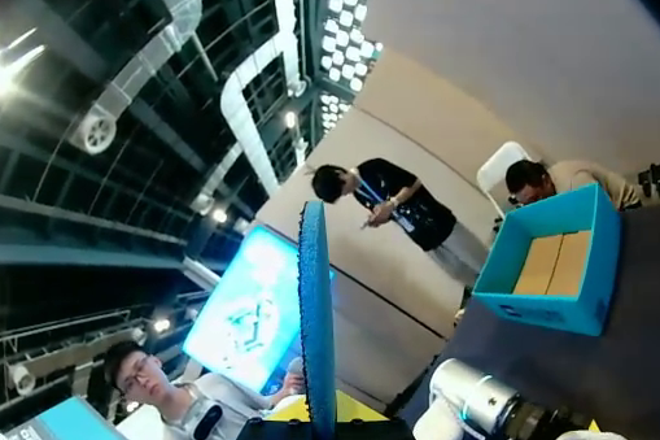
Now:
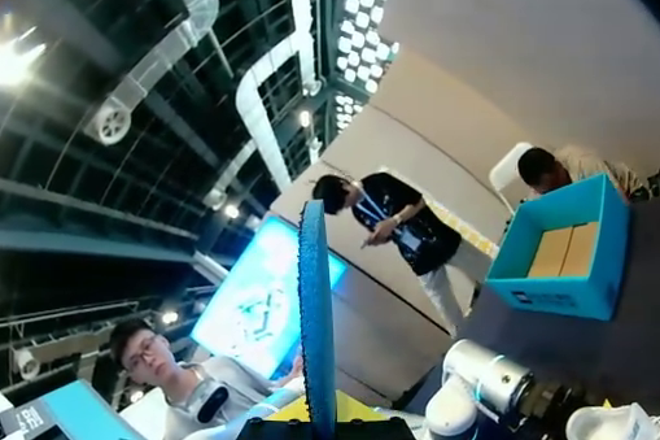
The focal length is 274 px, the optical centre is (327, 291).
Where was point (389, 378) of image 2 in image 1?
[383, 381]
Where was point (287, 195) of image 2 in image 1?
[274, 199]
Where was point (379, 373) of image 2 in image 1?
[371, 376]
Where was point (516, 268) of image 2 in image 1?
[504, 279]
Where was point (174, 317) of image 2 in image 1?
[166, 324]
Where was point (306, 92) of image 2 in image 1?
[291, 93]
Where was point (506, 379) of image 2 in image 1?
[492, 401]
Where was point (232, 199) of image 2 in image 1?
[220, 203]
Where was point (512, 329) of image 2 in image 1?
[500, 342]
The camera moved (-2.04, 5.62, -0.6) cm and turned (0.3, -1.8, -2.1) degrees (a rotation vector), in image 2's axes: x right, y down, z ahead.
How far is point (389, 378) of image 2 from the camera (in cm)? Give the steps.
Match in image 1: (383, 381)
Lens distortion: small
With the camera's turn undone = (383, 381) rotated by (-0.3, 1.8, 2.1) degrees = (389, 385)
Shift in y = 385 − 378 = 7 px, too small to triangulate
Depth ≈ 214.7 cm
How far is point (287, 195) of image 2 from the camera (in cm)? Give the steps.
Match in image 1: (274, 199)
Lens distortion: small
With the camera's turn undone = (274, 199) rotated by (-0.3, 1.8, 2.1) degrees = (286, 199)
Shift in y = 199 − 195 = 4 px, too small to triangulate
Depth ≈ 196.0 cm
